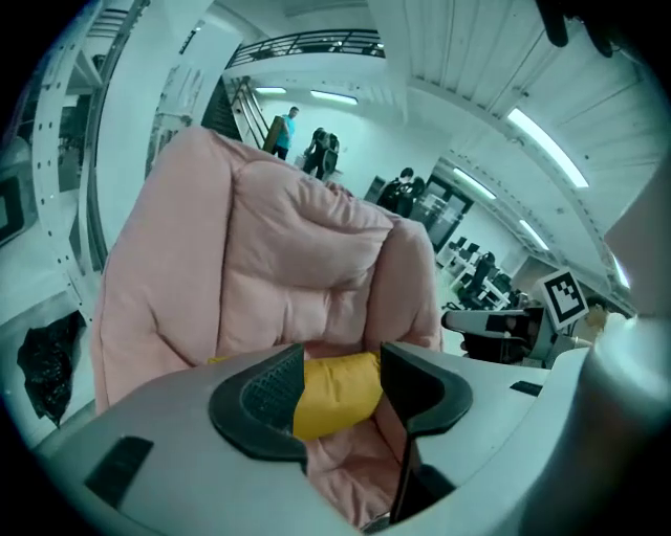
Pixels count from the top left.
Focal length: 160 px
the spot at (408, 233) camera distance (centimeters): 41.9
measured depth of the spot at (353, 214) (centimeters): 32.0
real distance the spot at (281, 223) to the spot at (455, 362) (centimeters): 27.5
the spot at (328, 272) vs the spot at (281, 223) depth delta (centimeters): 8.1
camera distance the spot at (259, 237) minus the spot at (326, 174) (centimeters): -247.0
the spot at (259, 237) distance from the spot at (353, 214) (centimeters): 18.9
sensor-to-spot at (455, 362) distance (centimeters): 5.4
